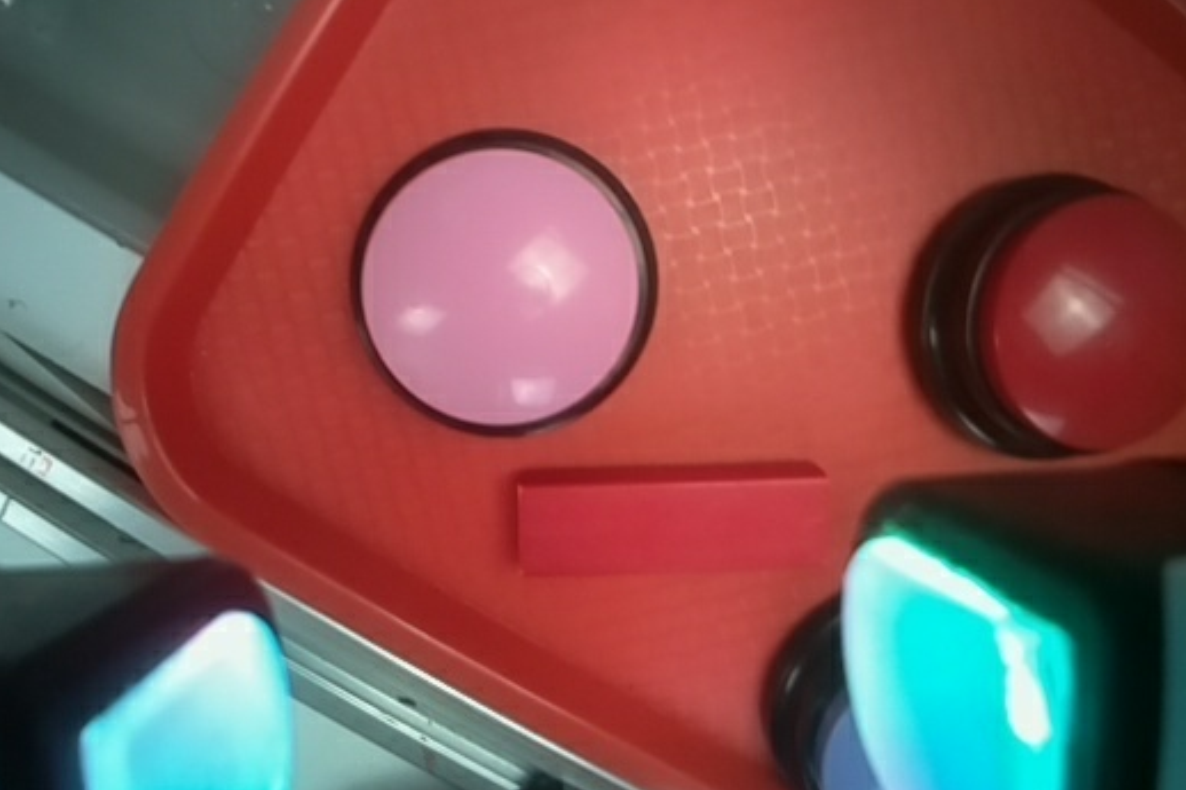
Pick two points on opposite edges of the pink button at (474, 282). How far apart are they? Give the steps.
Actual size ~ 7.4 cm
Endpoints: (360, 282), (653, 282)
Apparent size = 653 - 360 = 293 px
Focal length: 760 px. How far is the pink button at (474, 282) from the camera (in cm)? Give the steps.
Depth = focal length * actual size / apparent size = 760 * 7.4 / 293 = 19.2 cm
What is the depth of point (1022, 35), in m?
0.225
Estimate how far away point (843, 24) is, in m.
0.221
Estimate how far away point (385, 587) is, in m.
0.224
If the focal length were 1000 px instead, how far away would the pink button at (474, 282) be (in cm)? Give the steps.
Depth = focal length * actual size / apparent size = 1000 * 7.4 / 293 = 25.3 cm
